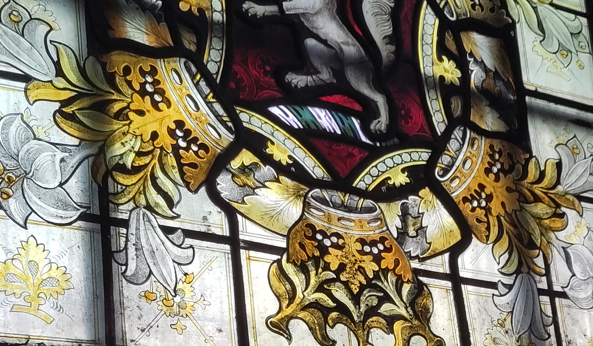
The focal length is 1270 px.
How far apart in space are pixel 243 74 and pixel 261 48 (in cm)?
10

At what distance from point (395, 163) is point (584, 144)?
610mm

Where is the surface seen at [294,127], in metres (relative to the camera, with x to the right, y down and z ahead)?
(0.00, -0.10, 2.76)

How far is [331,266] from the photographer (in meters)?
2.65

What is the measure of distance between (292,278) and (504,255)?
1.90 feet

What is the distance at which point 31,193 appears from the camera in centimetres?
236

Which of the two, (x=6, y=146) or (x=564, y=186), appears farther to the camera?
(x=564, y=186)

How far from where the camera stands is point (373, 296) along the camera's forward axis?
267 cm

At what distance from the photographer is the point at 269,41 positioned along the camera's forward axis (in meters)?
2.84

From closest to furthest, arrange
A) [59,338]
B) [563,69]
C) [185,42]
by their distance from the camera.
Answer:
[59,338]
[185,42]
[563,69]

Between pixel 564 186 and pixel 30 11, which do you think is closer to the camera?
pixel 30 11

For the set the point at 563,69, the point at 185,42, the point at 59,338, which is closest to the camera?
the point at 59,338

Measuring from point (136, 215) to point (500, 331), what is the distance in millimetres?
867

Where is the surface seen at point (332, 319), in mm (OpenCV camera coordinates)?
(73, 300, 2584)

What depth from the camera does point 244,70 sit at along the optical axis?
9.08 feet

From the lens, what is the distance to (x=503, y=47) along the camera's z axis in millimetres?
3197

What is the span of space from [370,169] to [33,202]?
0.80 metres

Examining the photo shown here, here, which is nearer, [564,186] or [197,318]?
[197,318]

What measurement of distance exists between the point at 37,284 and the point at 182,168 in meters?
0.41

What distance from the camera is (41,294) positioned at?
2.29m

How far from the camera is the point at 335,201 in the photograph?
2.73 m

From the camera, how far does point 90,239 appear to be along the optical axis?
2395 mm

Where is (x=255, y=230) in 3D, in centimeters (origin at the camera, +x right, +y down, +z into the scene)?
(-8, 12, 259)
